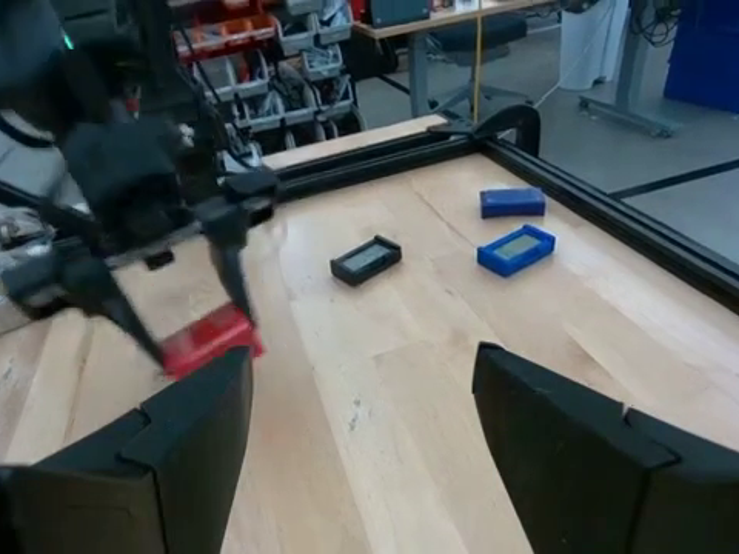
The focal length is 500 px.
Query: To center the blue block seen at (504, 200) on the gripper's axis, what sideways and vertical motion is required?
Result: Right: 18.1 cm; down: 4.6 cm
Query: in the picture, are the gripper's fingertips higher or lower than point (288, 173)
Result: Lower
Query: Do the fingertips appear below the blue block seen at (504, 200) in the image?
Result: Yes
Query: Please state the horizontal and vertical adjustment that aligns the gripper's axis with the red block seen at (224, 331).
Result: Left: 6.6 cm; down: 8.3 cm
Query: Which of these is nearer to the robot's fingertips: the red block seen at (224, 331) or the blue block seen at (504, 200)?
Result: The red block
